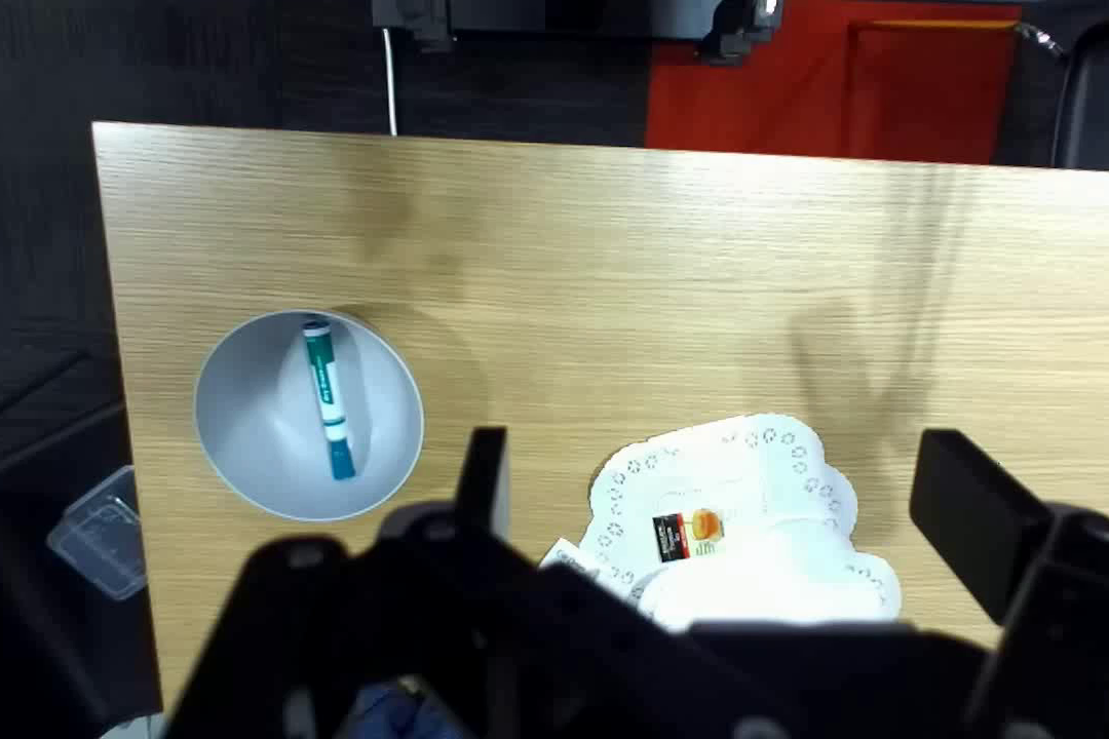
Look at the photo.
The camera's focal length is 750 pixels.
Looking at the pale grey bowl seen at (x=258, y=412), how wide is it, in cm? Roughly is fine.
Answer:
roughly 17 centimeters
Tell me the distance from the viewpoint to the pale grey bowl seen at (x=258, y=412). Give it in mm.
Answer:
roughly 617 millimeters
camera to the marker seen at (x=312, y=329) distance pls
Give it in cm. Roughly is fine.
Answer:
roughly 58 centimeters
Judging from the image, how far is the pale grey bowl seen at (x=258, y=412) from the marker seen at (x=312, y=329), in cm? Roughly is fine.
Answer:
roughly 9 centimeters
